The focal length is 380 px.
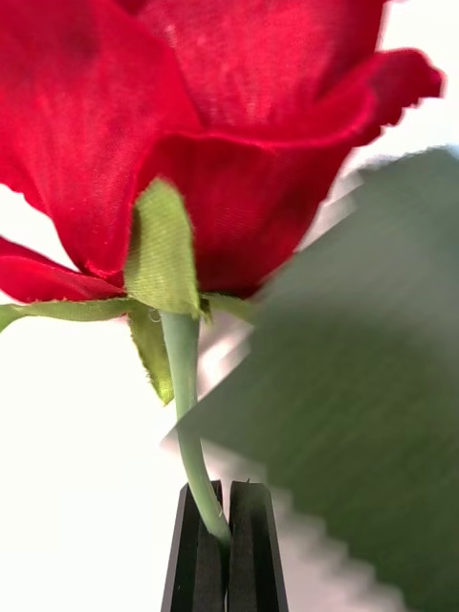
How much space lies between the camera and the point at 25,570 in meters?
0.121

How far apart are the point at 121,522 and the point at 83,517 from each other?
0.013 meters

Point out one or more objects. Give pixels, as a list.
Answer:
- large blurred leaf (363, 382)

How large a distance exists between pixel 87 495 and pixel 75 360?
0.045 m

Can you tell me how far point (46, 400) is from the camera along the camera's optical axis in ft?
0.400

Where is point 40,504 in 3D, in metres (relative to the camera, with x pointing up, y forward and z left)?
(-0.065, 0.122, 0.061)

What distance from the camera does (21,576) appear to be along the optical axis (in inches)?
4.77

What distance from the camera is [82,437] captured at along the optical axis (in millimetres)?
122

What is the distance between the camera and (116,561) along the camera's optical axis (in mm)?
122

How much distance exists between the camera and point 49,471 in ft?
0.400

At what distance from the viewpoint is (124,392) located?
12.2 cm

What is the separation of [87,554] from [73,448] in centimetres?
3.5

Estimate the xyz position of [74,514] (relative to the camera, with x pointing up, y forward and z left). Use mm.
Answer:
(-69, 122, 50)

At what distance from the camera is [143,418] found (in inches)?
4.83
